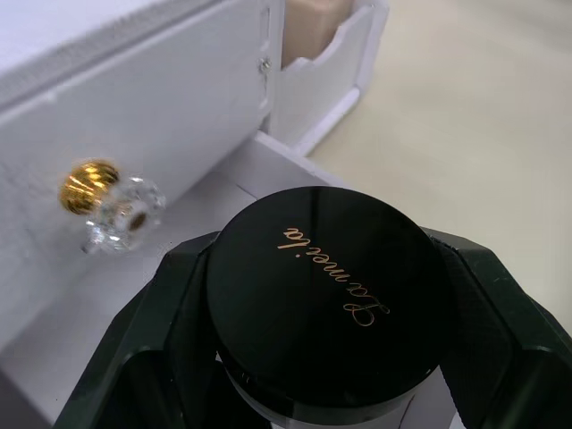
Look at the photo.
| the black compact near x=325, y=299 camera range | 69mm |
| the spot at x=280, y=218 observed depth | 82mm |
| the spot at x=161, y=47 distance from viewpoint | 83mm |
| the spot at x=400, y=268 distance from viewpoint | 73mm |
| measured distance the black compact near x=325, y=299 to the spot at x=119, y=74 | 66mm |
